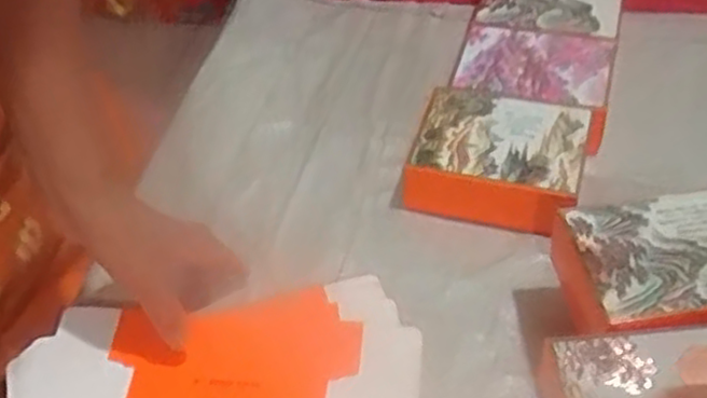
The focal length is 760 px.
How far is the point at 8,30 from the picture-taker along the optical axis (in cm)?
41.5

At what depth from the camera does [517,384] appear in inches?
19.21

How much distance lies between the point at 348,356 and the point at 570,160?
0.23m

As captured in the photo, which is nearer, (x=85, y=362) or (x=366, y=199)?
(x=85, y=362)

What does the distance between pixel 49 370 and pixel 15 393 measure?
2.5cm

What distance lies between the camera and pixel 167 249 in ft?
1.58

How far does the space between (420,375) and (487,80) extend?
27.6 centimetres

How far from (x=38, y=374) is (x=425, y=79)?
446mm

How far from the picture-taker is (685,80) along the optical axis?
739mm

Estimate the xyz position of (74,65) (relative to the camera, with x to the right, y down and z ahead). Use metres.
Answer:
(-0.151, -0.071, 0.430)

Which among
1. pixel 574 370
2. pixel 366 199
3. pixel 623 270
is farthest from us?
pixel 366 199

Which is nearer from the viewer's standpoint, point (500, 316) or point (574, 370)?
point (574, 370)

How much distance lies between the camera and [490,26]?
70.6 centimetres

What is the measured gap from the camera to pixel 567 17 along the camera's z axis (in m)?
0.71

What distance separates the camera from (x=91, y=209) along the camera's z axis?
444mm

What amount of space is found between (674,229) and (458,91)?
0.794 feet

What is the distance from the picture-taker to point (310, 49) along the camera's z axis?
75.9cm

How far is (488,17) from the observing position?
0.72 meters

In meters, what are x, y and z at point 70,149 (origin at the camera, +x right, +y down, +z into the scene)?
(-0.158, -0.026, 0.438)

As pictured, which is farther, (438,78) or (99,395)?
(438,78)

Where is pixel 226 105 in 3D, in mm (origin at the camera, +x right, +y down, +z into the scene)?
(-119, -86, 738)

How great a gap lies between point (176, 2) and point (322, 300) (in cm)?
161.2

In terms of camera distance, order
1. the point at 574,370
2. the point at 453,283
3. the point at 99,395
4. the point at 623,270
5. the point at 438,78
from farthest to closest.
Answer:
the point at 438,78 → the point at 453,283 → the point at 99,395 → the point at 623,270 → the point at 574,370
